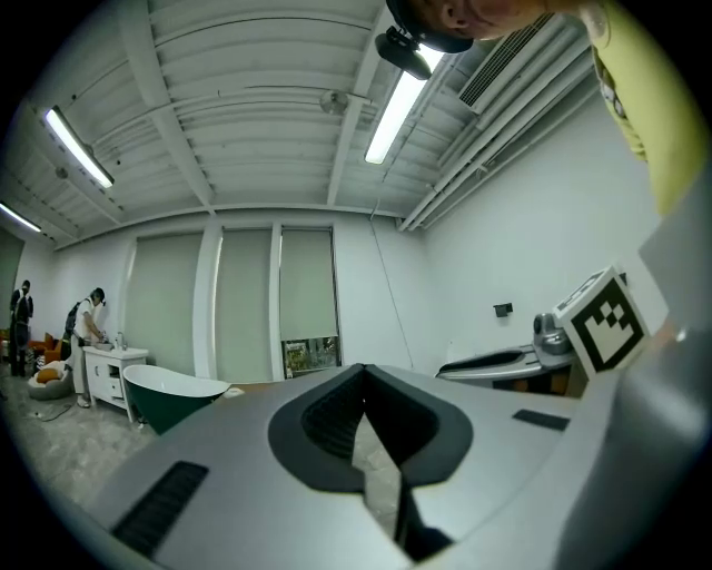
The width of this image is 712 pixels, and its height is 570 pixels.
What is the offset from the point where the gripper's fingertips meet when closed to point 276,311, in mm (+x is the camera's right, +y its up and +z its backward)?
(-993, -262, -1759)

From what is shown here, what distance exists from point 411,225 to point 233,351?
122.15 inches

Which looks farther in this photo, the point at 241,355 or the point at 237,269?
the point at 237,269

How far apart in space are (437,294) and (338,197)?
2085mm

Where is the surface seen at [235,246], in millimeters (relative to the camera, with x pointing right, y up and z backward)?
(-1731, 533, -2010)

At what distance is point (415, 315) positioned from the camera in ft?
7.750

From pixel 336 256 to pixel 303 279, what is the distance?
54.7 centimetres

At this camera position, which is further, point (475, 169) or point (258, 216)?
point (258, 216)

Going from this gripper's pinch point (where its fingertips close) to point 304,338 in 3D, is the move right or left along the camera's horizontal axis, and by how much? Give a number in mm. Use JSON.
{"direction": "left", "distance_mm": 689}

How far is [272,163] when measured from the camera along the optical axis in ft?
5.012

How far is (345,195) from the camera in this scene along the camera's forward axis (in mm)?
2242

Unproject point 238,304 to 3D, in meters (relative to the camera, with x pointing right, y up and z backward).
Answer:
(-1.529, -0.251, -1.860)

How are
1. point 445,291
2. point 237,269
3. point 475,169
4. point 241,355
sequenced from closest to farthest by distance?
1. point 475,169
2. point 241,355
3. point 237,269
4. point 445,291

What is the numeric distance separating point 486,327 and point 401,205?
2162 millimetres

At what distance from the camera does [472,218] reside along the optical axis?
1847 mm

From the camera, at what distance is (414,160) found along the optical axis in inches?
67.90

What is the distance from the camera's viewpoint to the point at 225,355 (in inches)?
65.15

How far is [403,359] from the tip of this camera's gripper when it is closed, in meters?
2.329

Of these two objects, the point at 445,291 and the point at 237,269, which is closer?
the point at 237,269

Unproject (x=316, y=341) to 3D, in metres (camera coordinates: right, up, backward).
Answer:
(-0.579, -0.767, -2.173)

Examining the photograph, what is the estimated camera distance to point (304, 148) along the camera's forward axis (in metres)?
1.441

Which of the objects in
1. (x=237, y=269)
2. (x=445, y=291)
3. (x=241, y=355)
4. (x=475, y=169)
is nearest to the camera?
(x=475, y=169)

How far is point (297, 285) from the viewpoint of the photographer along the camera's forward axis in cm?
211.5

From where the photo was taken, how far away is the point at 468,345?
172.4 cm

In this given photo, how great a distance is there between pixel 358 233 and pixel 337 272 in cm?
70.9

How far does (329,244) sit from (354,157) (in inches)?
47.23

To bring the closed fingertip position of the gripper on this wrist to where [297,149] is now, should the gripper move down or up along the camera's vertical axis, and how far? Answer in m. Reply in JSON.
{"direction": "up", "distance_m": 1.483}
